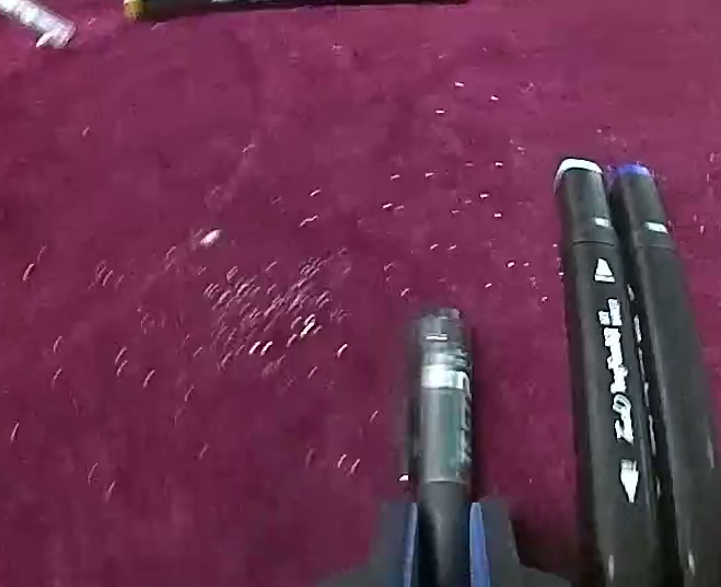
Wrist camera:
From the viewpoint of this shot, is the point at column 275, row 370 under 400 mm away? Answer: yes
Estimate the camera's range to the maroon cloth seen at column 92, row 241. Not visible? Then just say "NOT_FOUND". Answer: 183 mm
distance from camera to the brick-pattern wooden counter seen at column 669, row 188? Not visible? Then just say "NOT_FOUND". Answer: NOT_FOUND
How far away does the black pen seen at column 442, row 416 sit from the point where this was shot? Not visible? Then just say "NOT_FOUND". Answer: 132 mm
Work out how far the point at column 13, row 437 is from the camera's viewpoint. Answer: 141 mm
